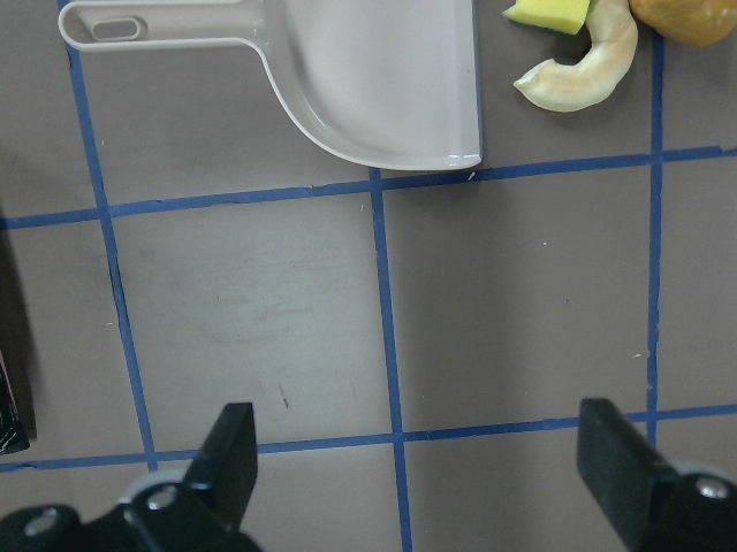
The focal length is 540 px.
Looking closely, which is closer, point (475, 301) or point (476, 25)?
point (476, 25)

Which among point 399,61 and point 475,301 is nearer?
point 399,61

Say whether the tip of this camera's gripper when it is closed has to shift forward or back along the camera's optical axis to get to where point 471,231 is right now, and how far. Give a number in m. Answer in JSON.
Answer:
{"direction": "forward", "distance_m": 0.307}

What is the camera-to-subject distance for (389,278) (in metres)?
0.476

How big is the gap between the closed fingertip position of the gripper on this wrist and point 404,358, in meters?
0.334

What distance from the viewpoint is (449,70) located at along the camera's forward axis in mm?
437

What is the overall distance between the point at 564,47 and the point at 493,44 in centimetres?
5.8

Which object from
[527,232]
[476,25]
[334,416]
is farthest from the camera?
[334,416]

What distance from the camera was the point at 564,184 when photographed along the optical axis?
0.457 metres

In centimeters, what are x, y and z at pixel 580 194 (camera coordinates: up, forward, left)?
(6.8, 45.9, -17.3)

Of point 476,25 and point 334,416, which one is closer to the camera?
point 476,25

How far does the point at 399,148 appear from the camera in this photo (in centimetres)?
44.8

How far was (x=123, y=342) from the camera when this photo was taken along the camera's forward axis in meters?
0.491

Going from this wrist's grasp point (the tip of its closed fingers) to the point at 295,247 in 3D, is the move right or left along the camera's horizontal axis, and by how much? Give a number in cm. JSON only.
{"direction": "left", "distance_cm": 8.3}

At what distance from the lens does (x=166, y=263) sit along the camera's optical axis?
47.5cm

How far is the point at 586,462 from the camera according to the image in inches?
5.45

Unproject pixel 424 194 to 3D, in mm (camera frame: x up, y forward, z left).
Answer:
(68, 461, -40)

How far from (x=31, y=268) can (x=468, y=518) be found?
0.467 m

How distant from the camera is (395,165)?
0.419m

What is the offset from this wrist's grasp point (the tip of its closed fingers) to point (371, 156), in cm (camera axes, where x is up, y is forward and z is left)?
(13.1, 26.6, 1.6)

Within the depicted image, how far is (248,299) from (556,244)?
0.276 m

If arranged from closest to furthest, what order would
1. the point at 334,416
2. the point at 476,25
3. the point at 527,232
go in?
the point at 476,25 → the point at 527,232 → the point at 334,416

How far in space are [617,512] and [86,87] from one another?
48.6 cm

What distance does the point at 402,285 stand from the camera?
47.7 centimetres

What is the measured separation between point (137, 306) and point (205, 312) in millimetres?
61

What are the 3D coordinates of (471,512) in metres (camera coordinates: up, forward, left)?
(-0.232, 0.523, -0.091)

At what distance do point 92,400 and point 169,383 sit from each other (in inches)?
3.01
